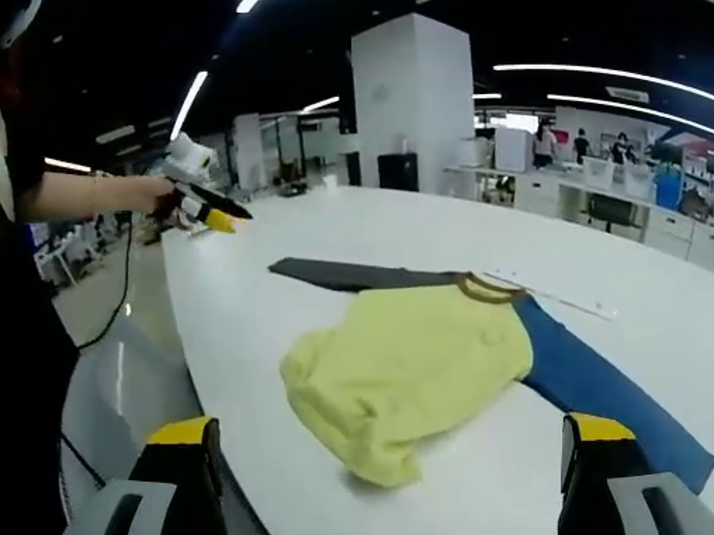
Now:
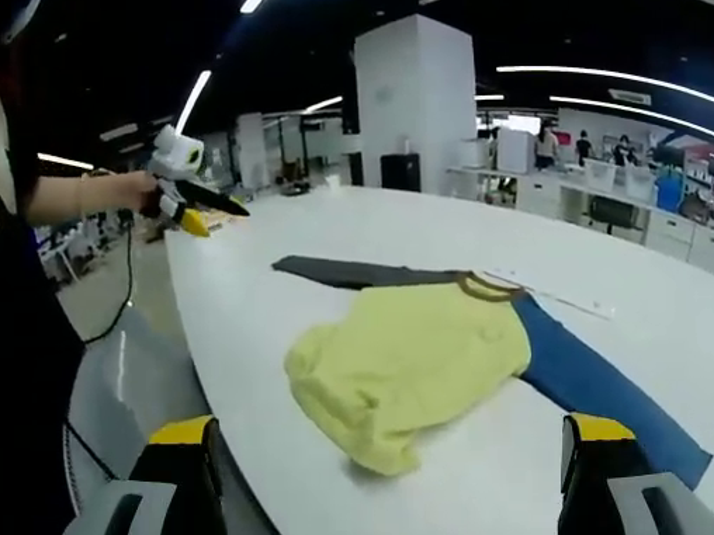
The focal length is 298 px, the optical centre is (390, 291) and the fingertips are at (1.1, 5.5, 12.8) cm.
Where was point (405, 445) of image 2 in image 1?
[405, 456]
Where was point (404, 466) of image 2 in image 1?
[404, 477]
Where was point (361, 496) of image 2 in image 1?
[360, 506]
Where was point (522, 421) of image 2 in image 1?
[524, 428]
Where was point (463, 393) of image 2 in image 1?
[464, 400]
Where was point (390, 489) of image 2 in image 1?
[389, 500]
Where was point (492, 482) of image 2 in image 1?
[494, 491]
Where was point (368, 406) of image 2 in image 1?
[367, 414]
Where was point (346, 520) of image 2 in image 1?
[345, 531]
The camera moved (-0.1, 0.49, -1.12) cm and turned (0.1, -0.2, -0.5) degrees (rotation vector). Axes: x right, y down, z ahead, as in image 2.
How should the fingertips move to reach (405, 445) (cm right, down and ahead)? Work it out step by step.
Same point in image 1: (405, 456)
Lens distortion: too large to triangulate
Depth by eye ~ 26.6 cm
Right of the camera ~ 1.5 cm
Down from the camera ~ 15.3 cm
Offset = (right, down, depth) - fingertips = (1.5, 15.3, 26.6) - (1.1, 5.5, 12.8) = (0.4, 9.8, 13.8) cm
Between the fingers? no
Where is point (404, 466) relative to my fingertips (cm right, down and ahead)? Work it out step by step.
Same point in image 1: (404, 477)
Lens distortion: too large to triangulate
Depth by eye ~ 25.1 cm
Right of the camera ~ 1.3 cm
Down from the camera ~ 16.9 cm
Offset = (right, down, depth) - fingertips = (1.3, 16.9, 25.1) - (1.1, 5.5, 12.8) = (0.2, 11.4, 12.3) cm
Between the fingers? no
